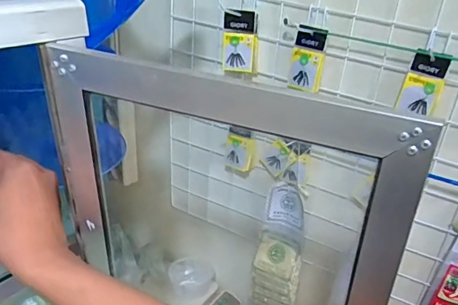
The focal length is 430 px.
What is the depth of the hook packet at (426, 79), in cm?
60.7
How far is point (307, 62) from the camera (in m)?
0.660
